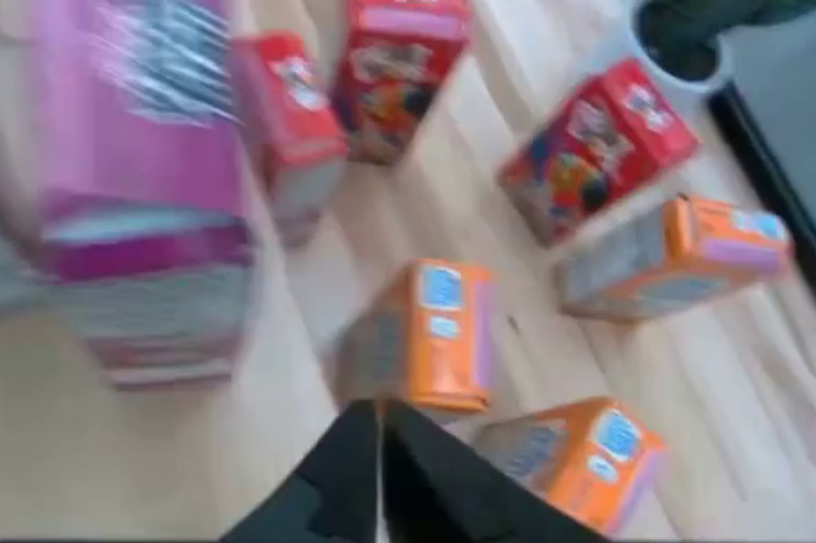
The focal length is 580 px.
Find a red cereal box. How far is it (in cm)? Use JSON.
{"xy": [295, 137], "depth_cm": 27.9}
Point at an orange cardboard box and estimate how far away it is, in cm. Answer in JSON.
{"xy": [418, 343], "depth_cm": 26.5}
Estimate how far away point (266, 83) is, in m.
0.284
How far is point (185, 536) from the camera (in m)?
0.185
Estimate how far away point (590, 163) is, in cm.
38.2
